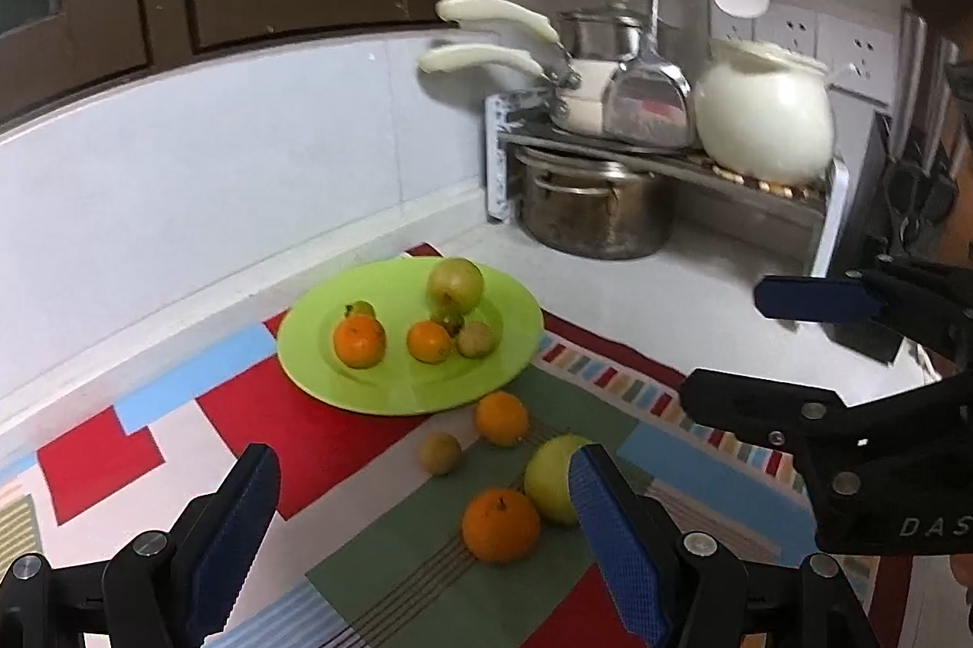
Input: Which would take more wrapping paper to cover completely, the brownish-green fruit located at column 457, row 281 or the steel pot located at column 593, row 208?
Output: the steel pot
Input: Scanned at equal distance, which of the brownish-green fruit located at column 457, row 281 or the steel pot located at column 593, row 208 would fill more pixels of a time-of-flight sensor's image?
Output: the steel pot
